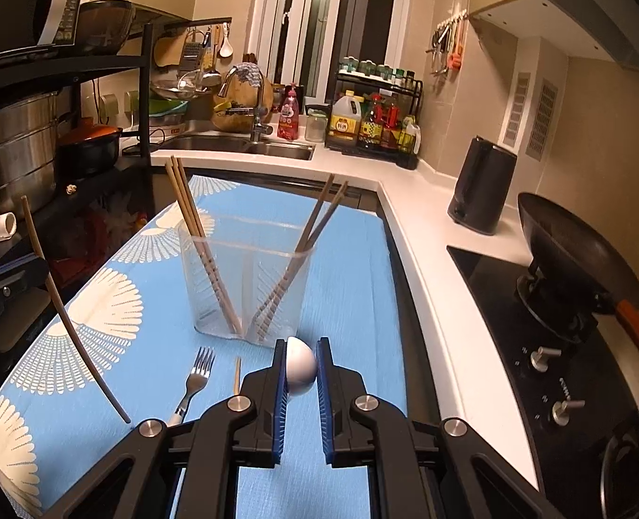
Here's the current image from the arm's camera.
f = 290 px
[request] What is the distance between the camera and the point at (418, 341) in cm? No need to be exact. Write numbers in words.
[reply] Forty-two centimetres
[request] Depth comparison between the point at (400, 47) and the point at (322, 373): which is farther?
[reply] The point at (400, 47)
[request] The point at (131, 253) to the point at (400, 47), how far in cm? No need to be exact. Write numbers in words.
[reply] One hundred forty-nine centimetres
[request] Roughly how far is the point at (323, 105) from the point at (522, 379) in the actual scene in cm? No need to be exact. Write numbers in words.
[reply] One hundred forty-four centimetres
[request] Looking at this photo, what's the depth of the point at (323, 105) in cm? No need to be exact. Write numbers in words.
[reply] One hundred thirty-five centimetres
